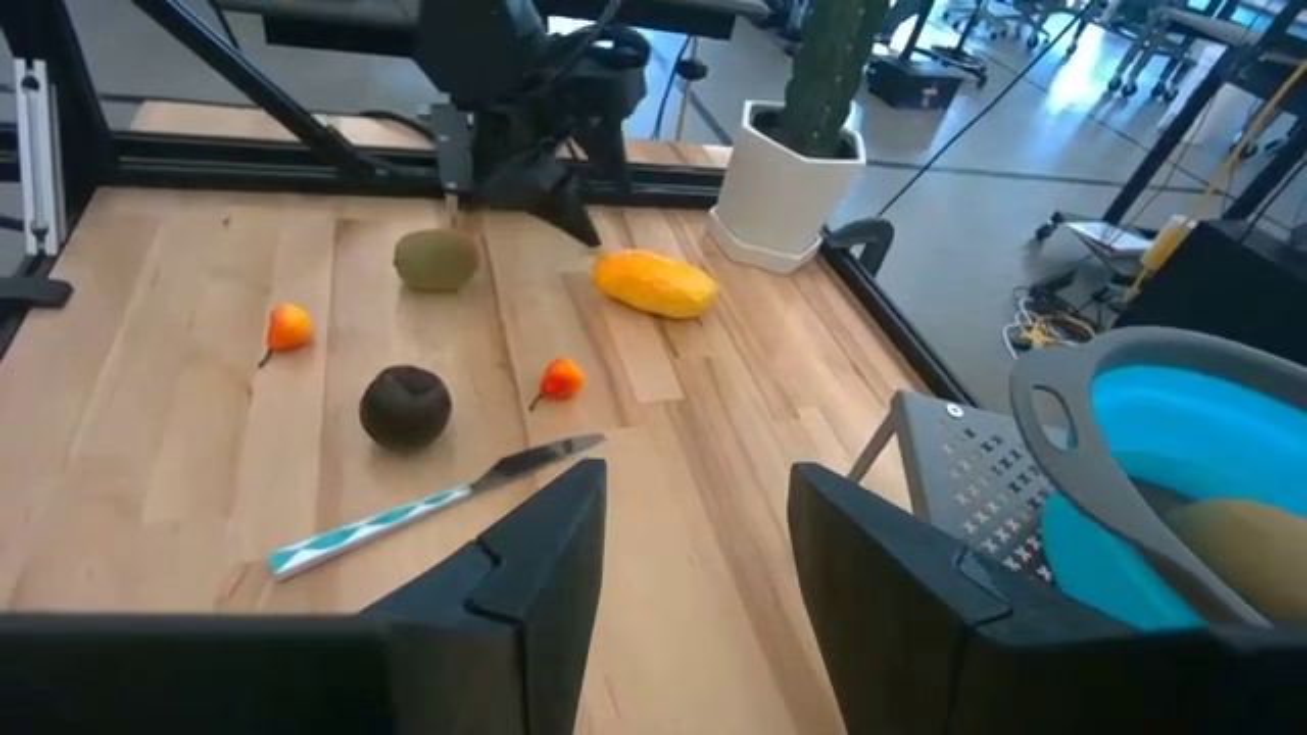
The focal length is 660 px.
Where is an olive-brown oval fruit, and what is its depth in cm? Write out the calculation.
Location: (405, 407)
Endpoints: (360, 408), (450, 408)
Size in the image = 450 - 360 = 90 px
True size: about 5.6 cm
Depth = focal length * true size / size in the image = 660 * 5.6 / 90 = 41.1 cm
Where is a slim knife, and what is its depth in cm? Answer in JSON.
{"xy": [297, 558], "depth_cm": 37.2}
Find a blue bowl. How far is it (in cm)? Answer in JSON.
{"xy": [1205, 437], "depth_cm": 31.5}
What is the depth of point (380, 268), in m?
0.594
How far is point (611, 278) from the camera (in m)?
0.610
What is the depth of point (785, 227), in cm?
69.5
